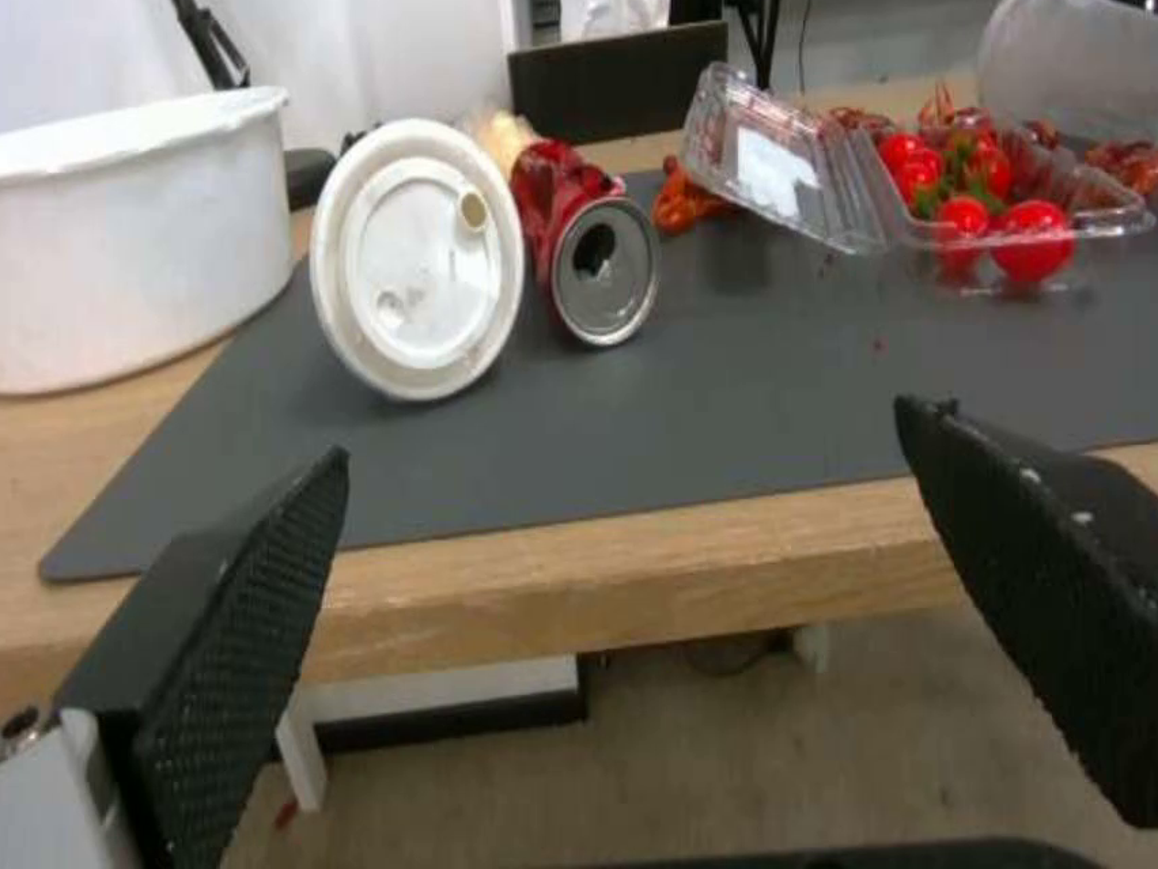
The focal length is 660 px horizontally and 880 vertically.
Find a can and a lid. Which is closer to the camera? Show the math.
Can: at (591, 241), depth ≈ 30.4 cm
Lid: at (415, 252), depth ≈ 26.9 cm
Comparison: 26.9 < 30.4
Closer: lid
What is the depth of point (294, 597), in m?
0.095
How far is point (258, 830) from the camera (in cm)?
105.2
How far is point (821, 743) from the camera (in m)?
1.059
